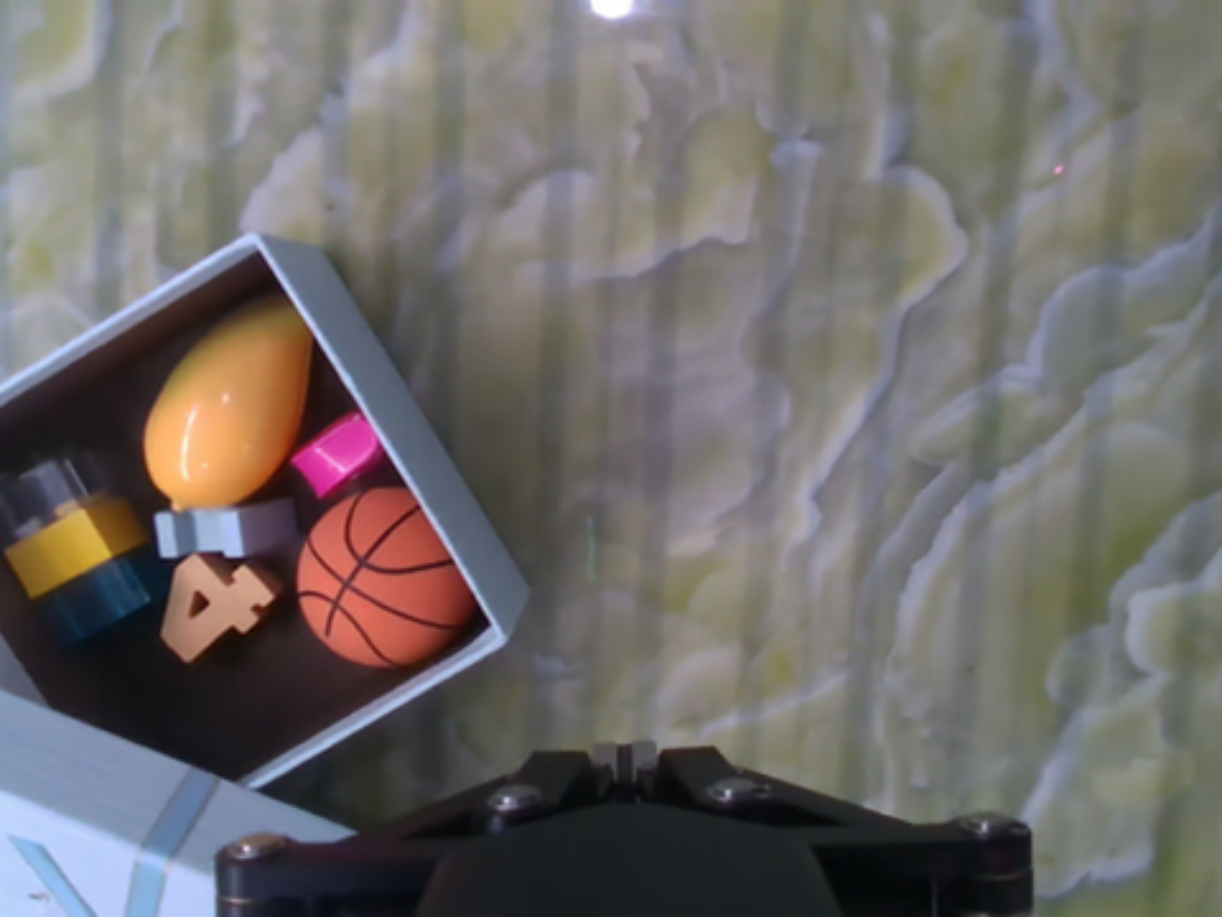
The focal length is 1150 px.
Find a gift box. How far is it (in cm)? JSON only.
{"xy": [207, 510], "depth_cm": 39.5}
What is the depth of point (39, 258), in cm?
41.0
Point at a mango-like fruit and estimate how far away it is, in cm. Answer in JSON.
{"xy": [225, 408], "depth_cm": 38.3}
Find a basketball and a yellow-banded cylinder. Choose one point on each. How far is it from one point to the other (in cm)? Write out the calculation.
Basketball: pixel (385, 576), depth ≈ 36.3 cm
Yellow-banded cylinder: pixel (70, 543), depth ≈ 38.8 cm
Offset in the image plane ≈ 11.2 cm
Depth offset = 38.8 − 36.3 = 2.5 cm
Distance = √(offset in the image plane² + depth offset²) = √(11.2² + 2.5²) = 11.5 cm
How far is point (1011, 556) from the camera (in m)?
0.426
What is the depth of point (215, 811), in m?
0.345
